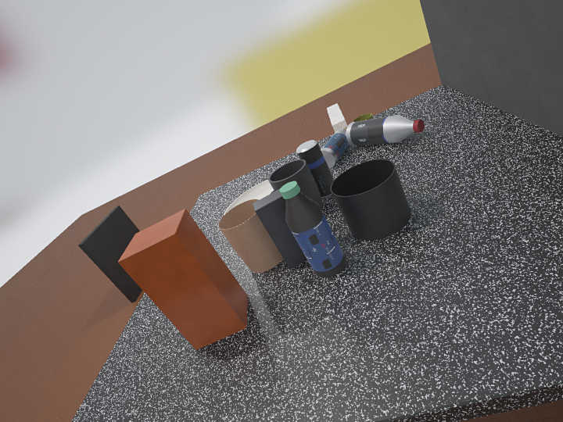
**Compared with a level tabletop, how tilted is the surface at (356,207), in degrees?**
90

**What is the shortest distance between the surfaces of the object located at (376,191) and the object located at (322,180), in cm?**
13.2

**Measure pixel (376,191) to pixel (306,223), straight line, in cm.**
12.9

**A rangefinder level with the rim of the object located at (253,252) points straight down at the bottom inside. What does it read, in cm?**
11.4

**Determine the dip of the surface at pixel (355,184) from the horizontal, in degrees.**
90

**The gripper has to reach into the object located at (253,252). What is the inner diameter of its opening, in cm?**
9.6

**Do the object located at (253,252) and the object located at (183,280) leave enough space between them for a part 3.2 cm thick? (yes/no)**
Yes

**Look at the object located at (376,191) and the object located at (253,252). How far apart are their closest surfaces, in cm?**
12.7

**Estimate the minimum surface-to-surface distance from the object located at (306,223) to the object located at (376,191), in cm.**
4.6

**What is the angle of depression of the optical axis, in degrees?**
25

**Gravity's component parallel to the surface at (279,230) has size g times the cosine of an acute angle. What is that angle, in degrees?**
0

